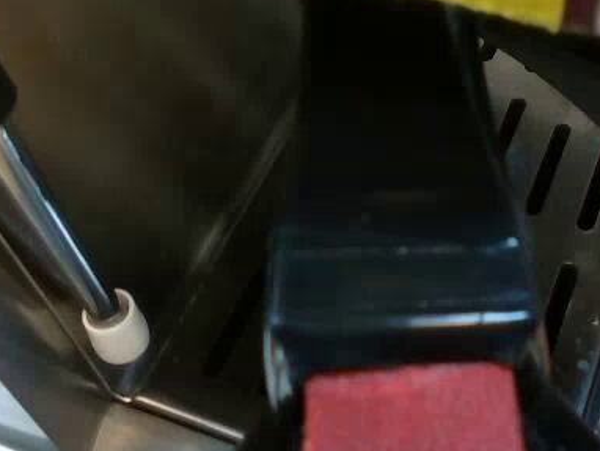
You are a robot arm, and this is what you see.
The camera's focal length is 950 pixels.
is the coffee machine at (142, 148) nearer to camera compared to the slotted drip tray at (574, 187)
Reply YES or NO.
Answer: YES
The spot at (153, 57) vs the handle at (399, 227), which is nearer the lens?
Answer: handle at (399, 227)
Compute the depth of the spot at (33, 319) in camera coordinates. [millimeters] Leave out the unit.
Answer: 209
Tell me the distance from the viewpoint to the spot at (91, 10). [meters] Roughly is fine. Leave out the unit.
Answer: 0.20
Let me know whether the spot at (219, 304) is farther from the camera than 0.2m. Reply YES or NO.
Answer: YES
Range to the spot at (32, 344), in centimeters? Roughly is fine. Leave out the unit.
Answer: 21
